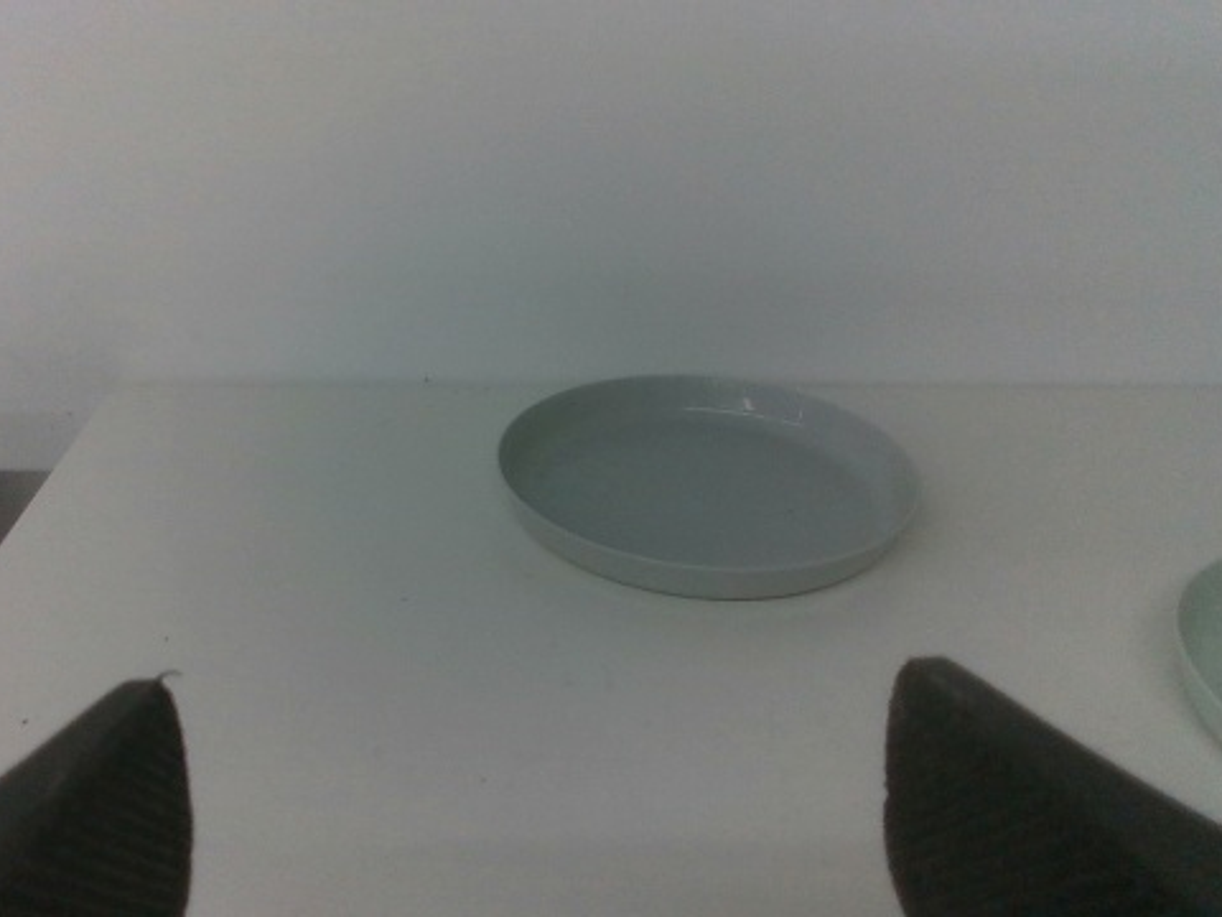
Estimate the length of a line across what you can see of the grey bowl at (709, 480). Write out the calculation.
True span ≈ 18.1 cm
Edges: (501, 467), (919, 509)
Apparent span = √((919 − 501)² + (509 − 467)²) = 420 px
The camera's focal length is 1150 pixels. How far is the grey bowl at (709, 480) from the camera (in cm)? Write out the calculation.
Distance from the camera = focal length × true span ÷ apparent span = 1150 × 18.1 ÷ 420 = 49.6 cm
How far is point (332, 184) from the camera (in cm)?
59.2
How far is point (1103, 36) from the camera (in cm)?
57.1
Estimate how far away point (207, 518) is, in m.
0.510
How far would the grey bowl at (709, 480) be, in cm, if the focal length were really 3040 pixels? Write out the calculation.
Distance from the camera = focal length × true span ÷ apparent span = 3040 × 18.1 ÷ 420 = 131.0 cm
